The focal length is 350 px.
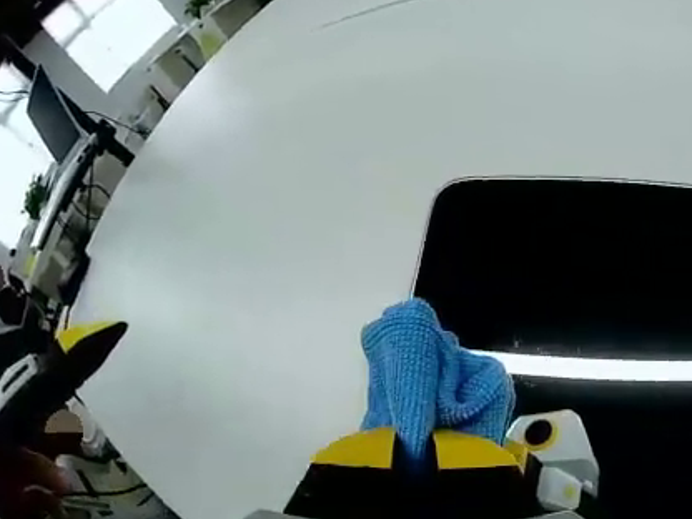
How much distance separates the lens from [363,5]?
0.459m

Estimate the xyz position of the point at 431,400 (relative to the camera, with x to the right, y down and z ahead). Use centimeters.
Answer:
(2.6, 4.4, 10.2)

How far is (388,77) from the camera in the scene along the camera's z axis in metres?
0.291

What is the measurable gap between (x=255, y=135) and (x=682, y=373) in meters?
0.398

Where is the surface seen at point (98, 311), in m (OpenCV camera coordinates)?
(-0.332, 0.064, 0.377)

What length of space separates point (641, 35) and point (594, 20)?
0.167 feet

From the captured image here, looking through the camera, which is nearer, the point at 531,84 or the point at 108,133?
the point at 531,84

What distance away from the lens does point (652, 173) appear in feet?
0.425

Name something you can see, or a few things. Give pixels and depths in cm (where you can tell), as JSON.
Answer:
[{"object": "bright ceiling light strip", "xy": [676, 365], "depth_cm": 8.7}, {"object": "white round table", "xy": [343, 135], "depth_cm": 27.1}, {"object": "dark rectangular mirror", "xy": [642, 301]}, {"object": "blue cleaning cloth", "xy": [426, 368], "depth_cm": 10.8}]

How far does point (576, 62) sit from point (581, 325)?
0.212m

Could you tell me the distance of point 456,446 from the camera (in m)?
0.084

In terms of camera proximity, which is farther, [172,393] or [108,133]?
[108,133]

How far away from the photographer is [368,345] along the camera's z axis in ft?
0.420

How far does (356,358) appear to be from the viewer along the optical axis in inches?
6.66

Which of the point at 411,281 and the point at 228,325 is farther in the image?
the point at 228,325

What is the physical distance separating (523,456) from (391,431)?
0.186ft

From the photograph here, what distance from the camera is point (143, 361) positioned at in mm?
266

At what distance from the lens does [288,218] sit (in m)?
0.250
